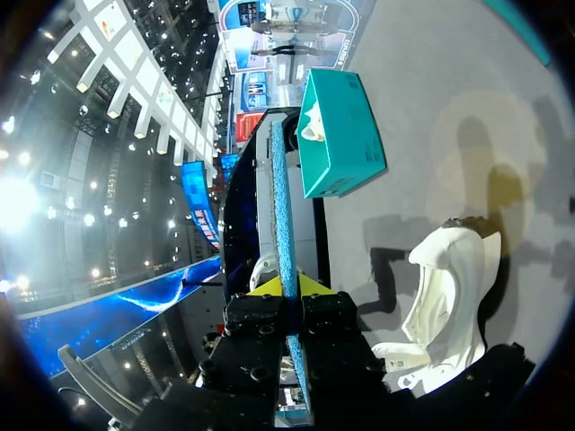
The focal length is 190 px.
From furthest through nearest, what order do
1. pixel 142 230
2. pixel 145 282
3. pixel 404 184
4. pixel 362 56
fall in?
1. pixel 142 230
2. pixel 145 282
3. pixel 362 56
4. pixel 404 184

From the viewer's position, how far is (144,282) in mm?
4268

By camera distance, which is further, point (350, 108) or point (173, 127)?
point (173, 127)

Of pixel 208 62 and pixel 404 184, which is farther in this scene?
pixel 208 62

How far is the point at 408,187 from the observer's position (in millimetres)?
321

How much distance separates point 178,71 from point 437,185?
9.59 meters

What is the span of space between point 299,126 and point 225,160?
23.088 ft

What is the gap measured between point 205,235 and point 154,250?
2.29 meters

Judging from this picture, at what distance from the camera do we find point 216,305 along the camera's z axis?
21.807 ft

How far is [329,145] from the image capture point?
0.38 meters

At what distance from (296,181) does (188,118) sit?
6.83m

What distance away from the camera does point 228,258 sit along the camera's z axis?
2.64 m

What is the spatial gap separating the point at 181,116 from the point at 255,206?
6.50 metres

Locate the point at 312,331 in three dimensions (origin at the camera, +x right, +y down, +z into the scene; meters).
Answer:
(0.009, 0.055, 0.071)

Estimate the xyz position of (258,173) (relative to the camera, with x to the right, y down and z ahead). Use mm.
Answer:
(-481, -484, 2682)

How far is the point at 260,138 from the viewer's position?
9.073 feet

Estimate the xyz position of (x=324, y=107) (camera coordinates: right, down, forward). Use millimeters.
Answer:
(76, -230, 391)

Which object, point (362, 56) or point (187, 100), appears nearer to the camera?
point (362, 56)

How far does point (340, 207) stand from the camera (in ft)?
2.47

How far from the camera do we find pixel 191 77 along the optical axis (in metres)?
6.45

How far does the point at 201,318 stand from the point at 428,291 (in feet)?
27.47

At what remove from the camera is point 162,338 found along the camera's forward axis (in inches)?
168.57

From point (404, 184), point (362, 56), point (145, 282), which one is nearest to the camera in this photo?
point (404, 184)
